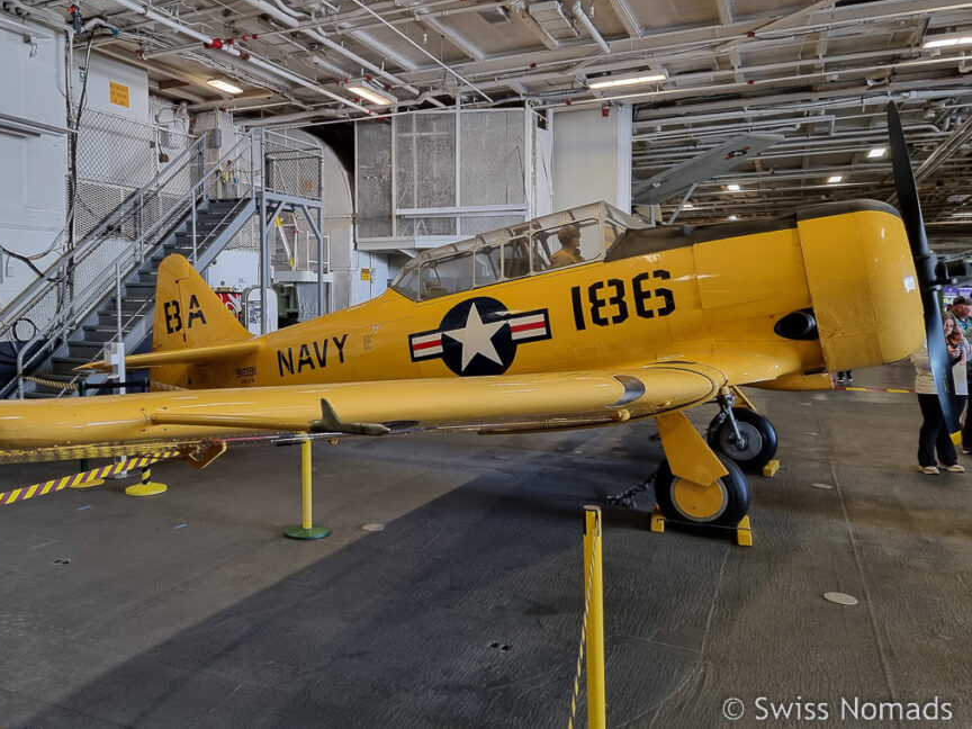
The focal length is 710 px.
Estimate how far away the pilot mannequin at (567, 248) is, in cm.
520.7
